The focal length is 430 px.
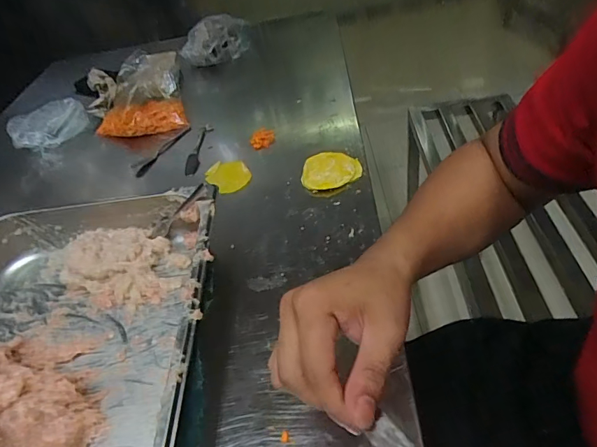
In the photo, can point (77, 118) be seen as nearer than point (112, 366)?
No

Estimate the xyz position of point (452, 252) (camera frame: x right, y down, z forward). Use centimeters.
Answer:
(14.1, 2.7, 39.0)

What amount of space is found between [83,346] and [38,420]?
9.9 centimetres

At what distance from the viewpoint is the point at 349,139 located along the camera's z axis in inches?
96.22

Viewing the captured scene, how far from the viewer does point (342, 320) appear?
0.870 feet

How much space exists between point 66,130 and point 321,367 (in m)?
0.74

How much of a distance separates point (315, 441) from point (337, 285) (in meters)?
0.17

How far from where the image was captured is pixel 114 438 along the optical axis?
38.2cm

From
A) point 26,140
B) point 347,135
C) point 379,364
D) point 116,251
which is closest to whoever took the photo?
point 379,364

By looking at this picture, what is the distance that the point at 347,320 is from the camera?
0.872 ft

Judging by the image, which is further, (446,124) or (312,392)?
(446,124)

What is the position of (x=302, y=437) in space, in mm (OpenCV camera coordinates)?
(3, 183, 364)

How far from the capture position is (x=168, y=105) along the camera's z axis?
0.80 meters

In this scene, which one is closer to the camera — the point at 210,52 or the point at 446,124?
the point at 210,52

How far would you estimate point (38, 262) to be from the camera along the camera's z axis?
1.832 ft

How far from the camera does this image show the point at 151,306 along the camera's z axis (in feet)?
1.57

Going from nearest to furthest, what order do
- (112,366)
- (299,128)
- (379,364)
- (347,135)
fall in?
(379,364) → (112,366) → (299,128) → (347,135)

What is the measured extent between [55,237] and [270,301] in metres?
0.31

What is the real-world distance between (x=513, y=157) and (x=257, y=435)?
1.100 ft

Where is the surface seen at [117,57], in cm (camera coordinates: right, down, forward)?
(-50.7, -46.5, 119.3)

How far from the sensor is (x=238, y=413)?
0.39m

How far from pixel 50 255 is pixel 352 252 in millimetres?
393

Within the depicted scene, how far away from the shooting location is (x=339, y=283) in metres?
0.28
